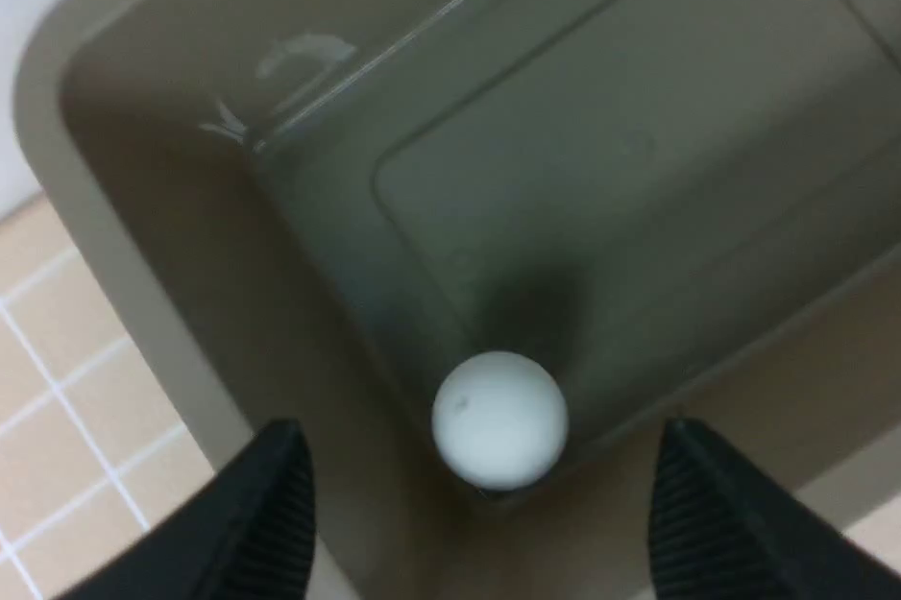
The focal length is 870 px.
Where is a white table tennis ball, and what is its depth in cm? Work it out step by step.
Location: (499, 404)
Endpoints: (432, 420), (567, 420)
Apparent size = 567 - 432 = 135 px
True size ≈ 4.3 cm
Distance from the camera = focal length × true size / apparent size = 870 × 4.3 / 135 = 27.7 cm
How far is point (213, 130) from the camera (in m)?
0.293
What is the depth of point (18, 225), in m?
0.335
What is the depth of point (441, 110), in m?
0.318
